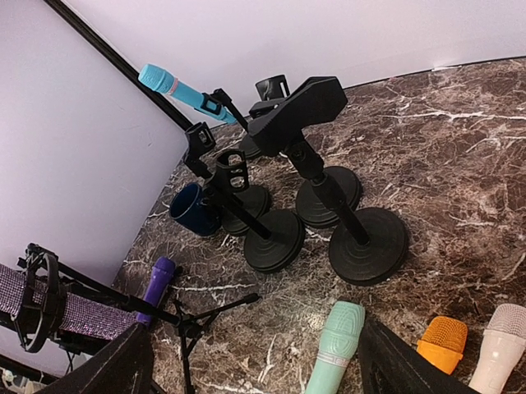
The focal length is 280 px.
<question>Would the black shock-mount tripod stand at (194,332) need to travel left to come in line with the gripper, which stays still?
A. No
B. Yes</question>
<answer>A</answer>
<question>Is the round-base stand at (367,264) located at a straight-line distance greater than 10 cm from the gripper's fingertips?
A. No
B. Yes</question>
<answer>B</answer>
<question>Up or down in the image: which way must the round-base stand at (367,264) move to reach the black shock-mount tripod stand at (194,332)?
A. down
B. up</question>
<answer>A</answer>
